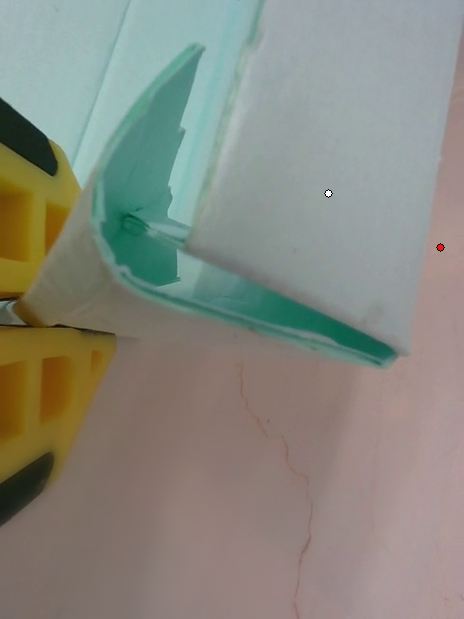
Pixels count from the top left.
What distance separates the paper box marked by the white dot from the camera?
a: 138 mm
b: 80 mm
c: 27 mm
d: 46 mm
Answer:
d: 46 mm
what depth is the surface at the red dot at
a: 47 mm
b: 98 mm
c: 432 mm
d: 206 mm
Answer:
d: 206 mm
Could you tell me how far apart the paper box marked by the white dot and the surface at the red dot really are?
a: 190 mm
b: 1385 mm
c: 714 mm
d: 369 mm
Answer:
a: 190 mm
